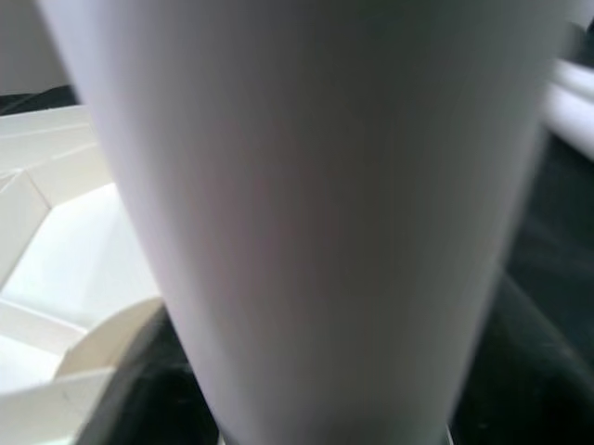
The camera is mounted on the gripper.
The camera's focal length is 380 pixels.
The surface at (114,381) is at a depth of 6.3 cm.
The photo places the surface at (193,54) at a depth of 4.0 cm.
The camera depth at the surface at (96,31) is 4.2 cm.
Looking through the camera, the surface at (207,254) is about 5.2 cm away.
The surface at (193,54) and the surface at (96,31) are 1.3 cm apart.
The distance of the surface at (451,206) from the surface at (171,22) is about 4.0 cm.
The camera is separated from the surface at (475,151) by 4.9 cm.
